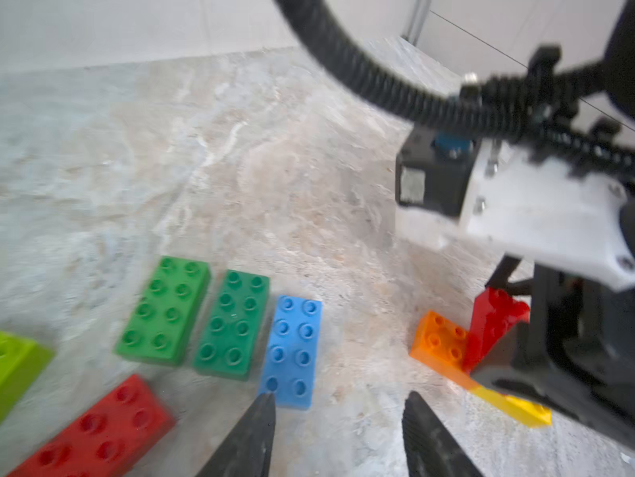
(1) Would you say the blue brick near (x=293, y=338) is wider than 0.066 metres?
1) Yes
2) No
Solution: 2
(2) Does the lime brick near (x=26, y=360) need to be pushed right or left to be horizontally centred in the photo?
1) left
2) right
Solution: 2
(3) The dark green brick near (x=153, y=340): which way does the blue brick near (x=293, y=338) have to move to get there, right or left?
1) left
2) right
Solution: 1
